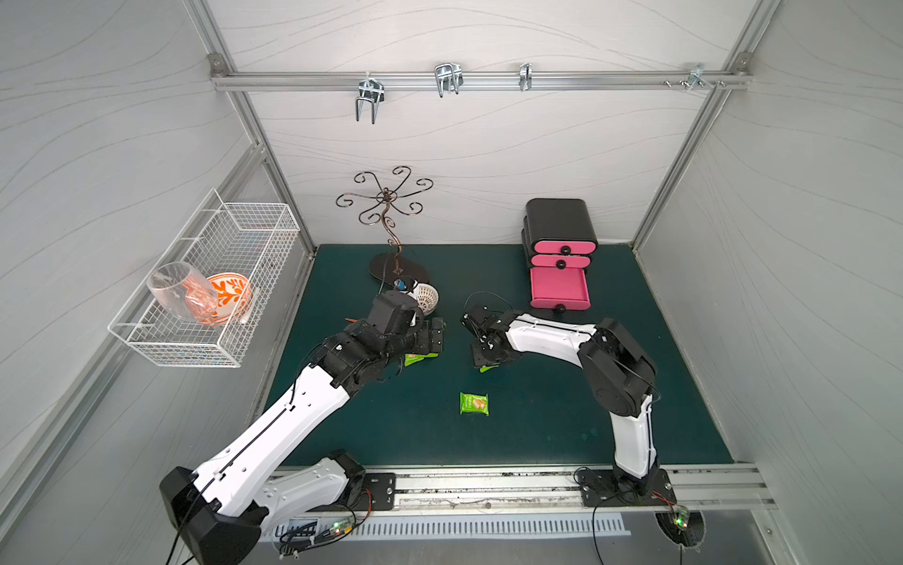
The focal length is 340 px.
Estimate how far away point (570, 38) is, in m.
0.78
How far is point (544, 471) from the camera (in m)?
0.79
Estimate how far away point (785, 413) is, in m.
0.48
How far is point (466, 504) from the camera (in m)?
0.74
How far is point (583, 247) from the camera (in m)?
1.04
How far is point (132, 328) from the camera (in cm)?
55.9
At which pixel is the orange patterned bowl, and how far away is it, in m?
(218, 299), 0.678 m
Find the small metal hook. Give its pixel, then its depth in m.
(525, 81), 0.799 m
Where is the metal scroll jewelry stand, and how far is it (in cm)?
(384, 268), 114.9 cm
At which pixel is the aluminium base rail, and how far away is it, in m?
(421, 488), 0.764 m
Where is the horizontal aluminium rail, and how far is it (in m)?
(219, 79), 0.784 m
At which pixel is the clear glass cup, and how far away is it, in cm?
(173, 285), 49.3 cm
